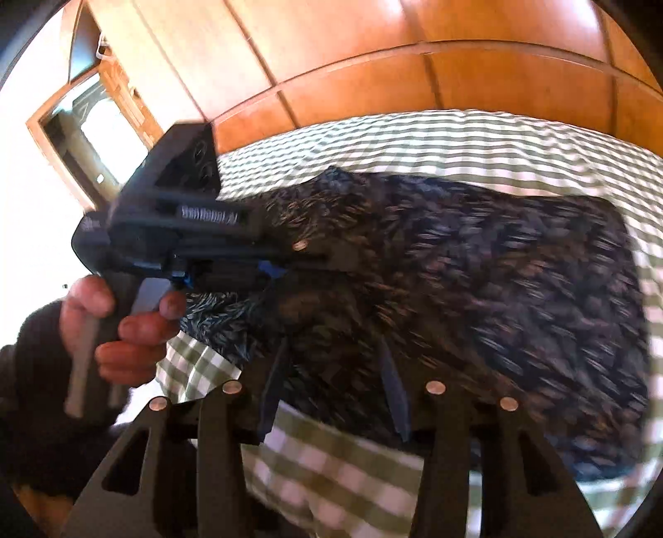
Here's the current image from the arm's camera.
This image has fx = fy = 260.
<question>Tell me how far into the scene the pants at column 497, row 289 sits, measured from the camera. [mm] Use a full sentence.</question>
<answer>Judging by eye, the pants at column 497, row 289 are 140 millimeters from the camera.</answer>
<question>Depth-wise, which is further back, the point at column 168, row 318 or the point at column 507, row 157? Use a full sentence.</question>
<answer>Out of the point at column 168, row 318 and the point at column 507, row 157, the one further from the camera is the point at column 507, row 157.</answer>
<question>How far is the point at column 347, row 107 from where the picture was taken, in mm? Use a full sentence.</question>
<answer>The point at column 347, row 107 lies at roughly 517 millimeters from the camera.</answer>
<question>Which one's nearer, the checked sheet at column 352, row 476 or the point at column 394, row 368? Use a full sentence.</question>
<answer>Of the two, the checked sheet at column 352, row 476 and the point at column 394, row 368, the one nearest the camera is the point at column 394, row 368.</answer>
<question>how far past the point at column 440, row 349 is the point at column 401, row 221, depth-wise
[mm] Use a full sentence.</question>
<answer>How much farther the point at column 401, row 221 is than the point at column 440, row 349 from the camera: 69 millimeters.</answer>
<question>what is distance of the point at column 458, row 359 to the camera
[mm] Use a full sentence.</question>
<answer>Measured from the camera, the point at column 458, row 359 is 129 millimeters away.</answer>
<question>How far apart, point to point, are the pants at column 497, row 289 and the checked sheet at column 352, row 476, in mm? Use a full sentence.</question>
<answer>The distance separating the pants at column 497, row 289 and the checked sheet at column 352, row 476 is roughly 144 millimeters.</answer>
